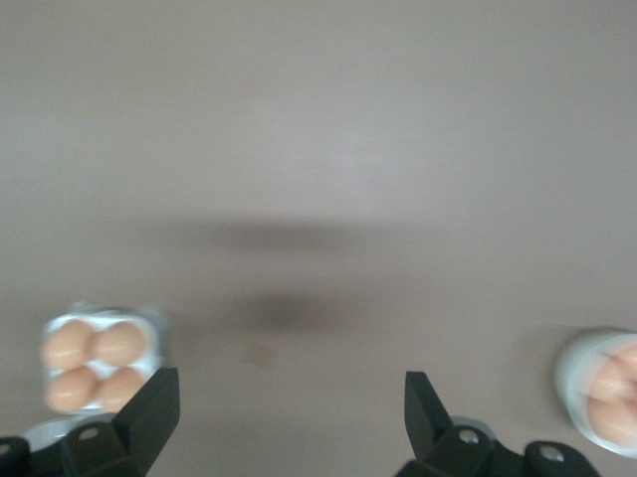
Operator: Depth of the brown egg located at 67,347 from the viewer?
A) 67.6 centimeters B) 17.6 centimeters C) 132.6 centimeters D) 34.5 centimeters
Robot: D
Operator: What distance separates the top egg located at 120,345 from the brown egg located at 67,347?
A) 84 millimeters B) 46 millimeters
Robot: B
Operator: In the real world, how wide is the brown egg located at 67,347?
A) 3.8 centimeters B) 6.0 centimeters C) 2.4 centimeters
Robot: A
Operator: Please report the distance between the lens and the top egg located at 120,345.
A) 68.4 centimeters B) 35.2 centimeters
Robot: B
